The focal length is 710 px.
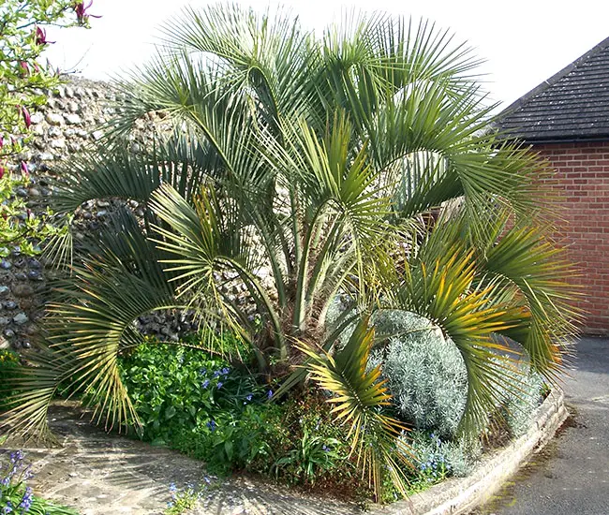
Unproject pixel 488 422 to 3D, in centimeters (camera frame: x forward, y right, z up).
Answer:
(455, 118, -106)

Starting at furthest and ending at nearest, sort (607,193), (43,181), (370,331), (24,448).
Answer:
(607,193)
(43,181)
(24,448)
(370,331)

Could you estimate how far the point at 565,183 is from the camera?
459 inches

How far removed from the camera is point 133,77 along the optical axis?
5.44 metres

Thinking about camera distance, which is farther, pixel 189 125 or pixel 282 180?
pixel 189 125

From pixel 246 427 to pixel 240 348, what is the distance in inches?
66.9

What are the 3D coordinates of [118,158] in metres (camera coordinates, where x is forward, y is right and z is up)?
(5.79, -1.52, 0.81)

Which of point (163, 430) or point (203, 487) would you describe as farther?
point (163, 430)

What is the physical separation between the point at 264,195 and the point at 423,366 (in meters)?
1.80

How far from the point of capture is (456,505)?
4559mm

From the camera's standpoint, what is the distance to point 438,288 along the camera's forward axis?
4359 mm

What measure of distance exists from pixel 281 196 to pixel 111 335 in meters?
3.75

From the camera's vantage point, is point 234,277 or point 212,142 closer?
point 212,142

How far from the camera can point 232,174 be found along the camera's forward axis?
5.42 meters

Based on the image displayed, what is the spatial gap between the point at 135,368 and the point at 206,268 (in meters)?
1.49

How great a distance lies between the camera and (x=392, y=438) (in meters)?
4.01

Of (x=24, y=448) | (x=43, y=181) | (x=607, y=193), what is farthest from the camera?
(x=607, y=193)

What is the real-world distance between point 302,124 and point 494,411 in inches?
90.4

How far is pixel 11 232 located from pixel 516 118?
10774 mm

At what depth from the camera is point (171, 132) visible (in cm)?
732

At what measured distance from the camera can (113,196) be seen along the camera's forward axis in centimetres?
570

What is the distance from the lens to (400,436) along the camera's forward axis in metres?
5.21

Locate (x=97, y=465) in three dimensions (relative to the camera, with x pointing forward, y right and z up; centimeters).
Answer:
(466, -136, -137)
